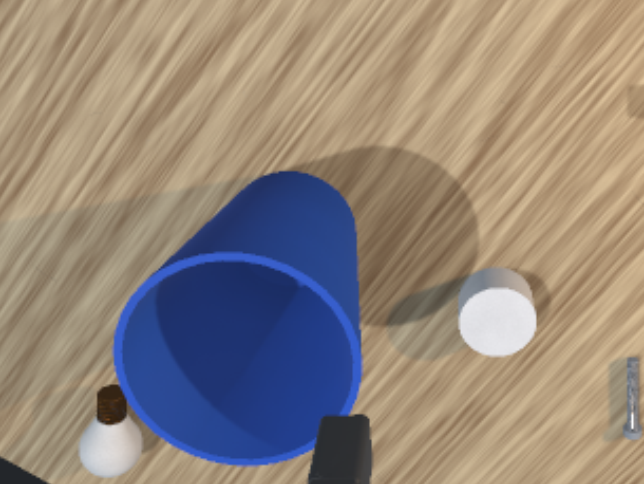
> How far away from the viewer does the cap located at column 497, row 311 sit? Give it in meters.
0.394 m
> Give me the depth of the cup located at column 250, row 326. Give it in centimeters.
39.2 cm
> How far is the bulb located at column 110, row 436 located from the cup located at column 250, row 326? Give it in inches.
4.1 in
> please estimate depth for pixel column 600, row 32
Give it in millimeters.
356 mm
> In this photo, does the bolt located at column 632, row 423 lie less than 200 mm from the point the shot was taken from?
no
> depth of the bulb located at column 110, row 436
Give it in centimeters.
44.5 cm
